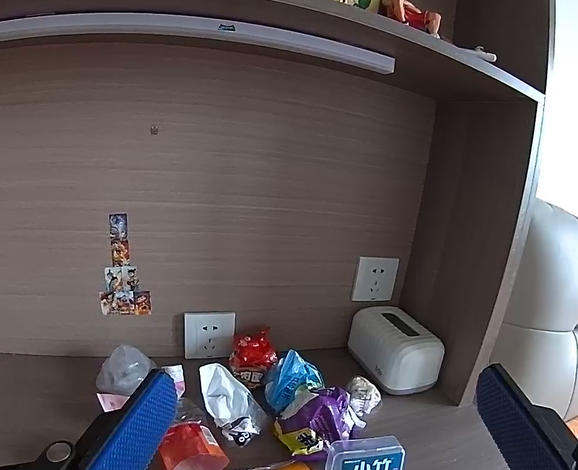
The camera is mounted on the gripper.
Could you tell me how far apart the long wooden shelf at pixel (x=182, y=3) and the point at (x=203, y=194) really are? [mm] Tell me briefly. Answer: Just about 289 millimeters.
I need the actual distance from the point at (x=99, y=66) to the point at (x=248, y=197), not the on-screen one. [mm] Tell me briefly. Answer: Approximately 307 millimeters.
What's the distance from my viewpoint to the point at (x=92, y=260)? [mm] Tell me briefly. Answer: 507 millimeters from the camera.
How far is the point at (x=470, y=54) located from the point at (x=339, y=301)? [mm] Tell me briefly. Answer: Approximately 463 millimeters.
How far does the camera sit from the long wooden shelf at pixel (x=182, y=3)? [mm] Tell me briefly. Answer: The depth is 302 millimeters.
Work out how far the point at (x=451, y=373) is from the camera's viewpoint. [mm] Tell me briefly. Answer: About 537 millimeters from the camera.
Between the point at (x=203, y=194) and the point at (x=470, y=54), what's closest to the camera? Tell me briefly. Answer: The point at (x=470, y=54) is closest.
